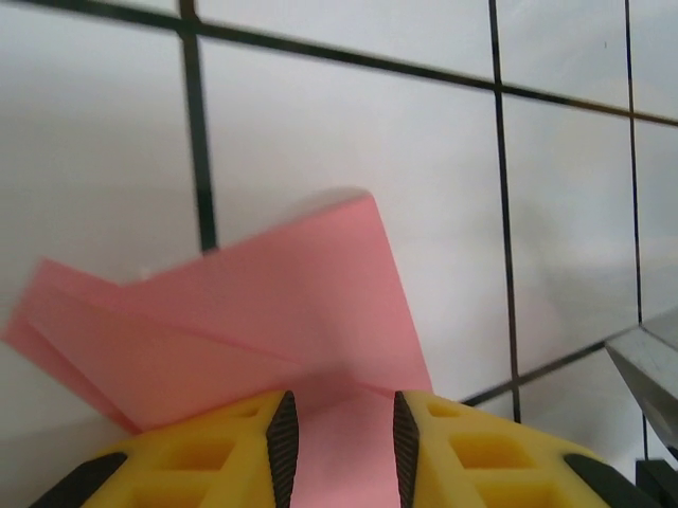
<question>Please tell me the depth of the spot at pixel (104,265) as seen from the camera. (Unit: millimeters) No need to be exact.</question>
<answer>76 mm.</answer>
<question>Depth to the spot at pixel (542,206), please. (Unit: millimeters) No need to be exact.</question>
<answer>152 mm.</answer>
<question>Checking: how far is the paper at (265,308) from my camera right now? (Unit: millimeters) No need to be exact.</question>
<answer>93 mm.</answer>
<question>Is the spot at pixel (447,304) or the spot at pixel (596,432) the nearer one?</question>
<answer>The spot at pixel (447,304).</answer>
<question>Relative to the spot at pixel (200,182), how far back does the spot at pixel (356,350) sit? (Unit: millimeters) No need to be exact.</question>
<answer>21 mm.</answer>
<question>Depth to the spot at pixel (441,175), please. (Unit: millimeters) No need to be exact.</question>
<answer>123 mm.</answer>
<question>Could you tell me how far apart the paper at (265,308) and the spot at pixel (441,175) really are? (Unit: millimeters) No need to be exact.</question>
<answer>66 mm.</answer>
